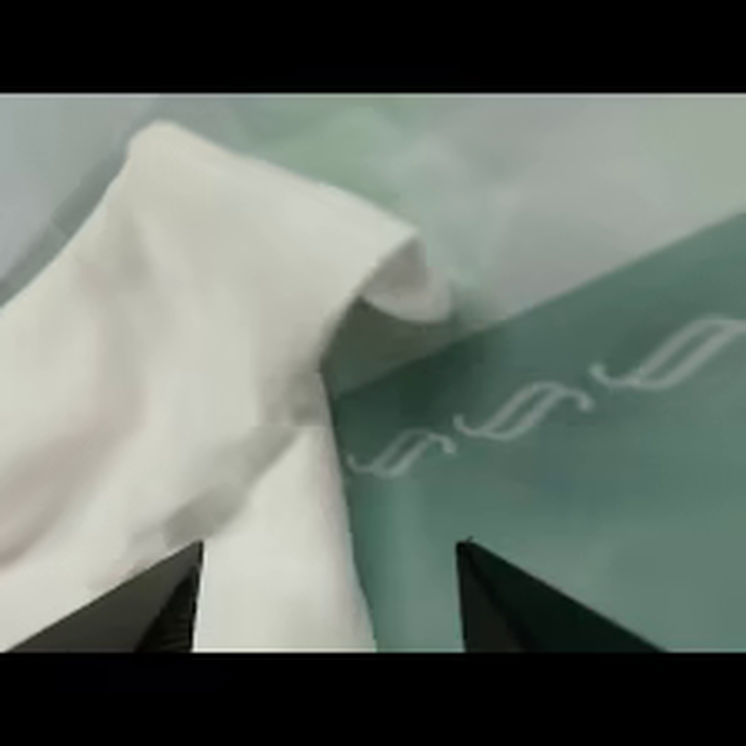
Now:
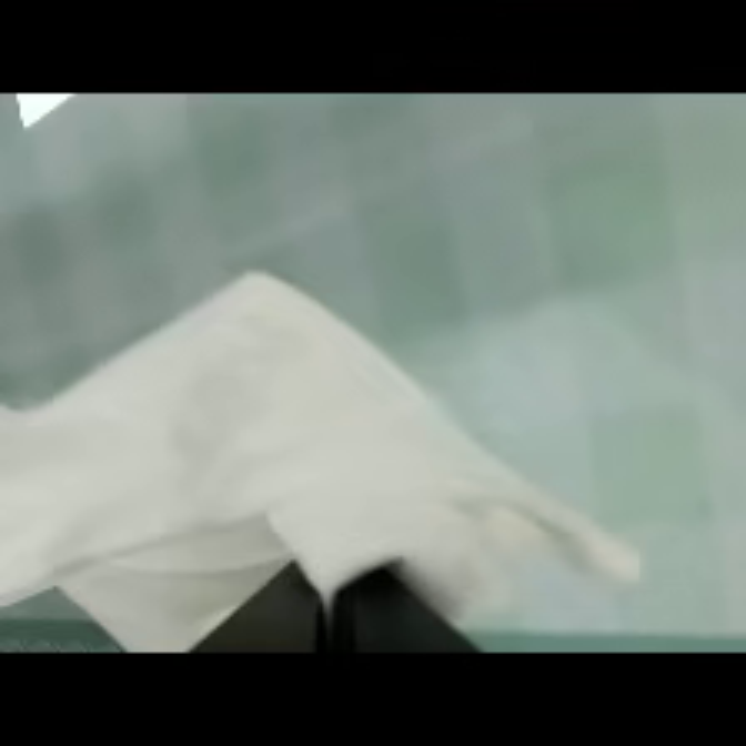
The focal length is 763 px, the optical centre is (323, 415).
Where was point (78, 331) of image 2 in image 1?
out of view
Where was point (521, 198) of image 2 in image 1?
out of view
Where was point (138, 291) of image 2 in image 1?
out of view
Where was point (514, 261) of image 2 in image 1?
out of view
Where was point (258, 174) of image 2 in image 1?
out of view
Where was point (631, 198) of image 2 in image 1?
out of view
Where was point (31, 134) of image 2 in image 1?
out of view
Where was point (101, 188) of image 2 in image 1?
out of view
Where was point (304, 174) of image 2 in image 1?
out of view
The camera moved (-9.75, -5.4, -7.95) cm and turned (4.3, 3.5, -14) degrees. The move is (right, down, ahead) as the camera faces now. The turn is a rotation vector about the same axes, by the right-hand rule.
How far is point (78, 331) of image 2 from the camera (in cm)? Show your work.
Match in image 1: out of view, so can't triangulate
Depth ~ 41.9 cm
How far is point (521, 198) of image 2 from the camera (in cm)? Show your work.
Match in image 1: out of view, so can't triangulate
Depth ~ 25.8 cm
